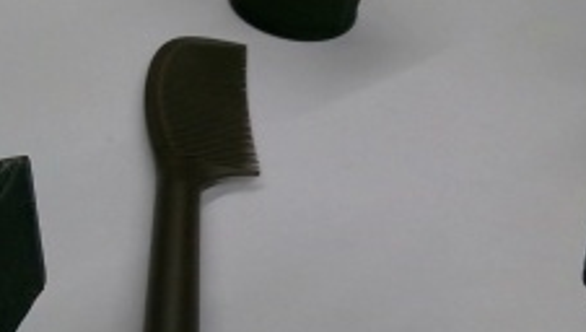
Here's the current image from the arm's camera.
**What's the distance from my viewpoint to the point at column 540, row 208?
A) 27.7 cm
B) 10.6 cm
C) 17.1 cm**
A) 27.7 cm

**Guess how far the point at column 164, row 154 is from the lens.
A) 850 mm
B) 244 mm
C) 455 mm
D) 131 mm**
B) 244 mm

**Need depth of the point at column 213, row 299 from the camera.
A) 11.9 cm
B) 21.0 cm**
B) 21.0 cm

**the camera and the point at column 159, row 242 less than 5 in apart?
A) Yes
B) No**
B) No

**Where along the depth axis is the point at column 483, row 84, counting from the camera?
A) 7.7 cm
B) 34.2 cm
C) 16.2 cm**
B) 34.2 cm

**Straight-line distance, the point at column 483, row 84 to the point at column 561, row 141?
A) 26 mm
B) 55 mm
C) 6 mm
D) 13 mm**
B) 55 mm

